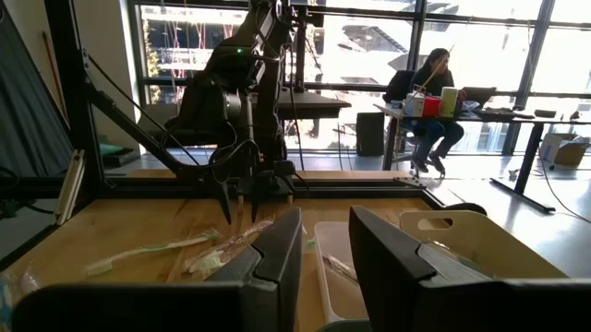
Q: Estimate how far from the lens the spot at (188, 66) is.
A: 335.0 centimetres
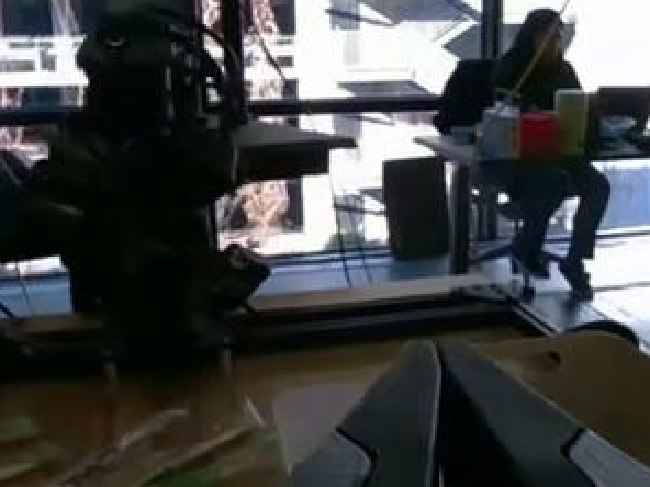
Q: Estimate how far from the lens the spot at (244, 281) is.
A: 55.2 centimetres
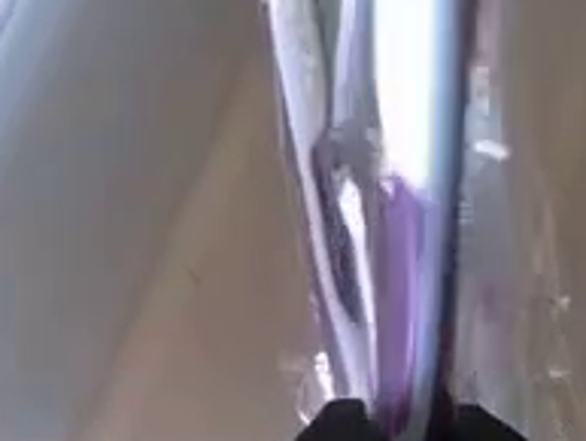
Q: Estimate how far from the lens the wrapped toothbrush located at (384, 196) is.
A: 13.5 centimetres
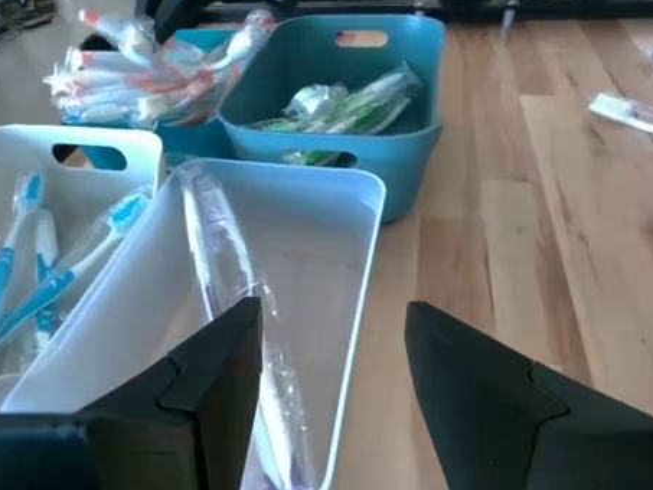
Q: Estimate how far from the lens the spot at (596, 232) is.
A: 31.5 centimetres
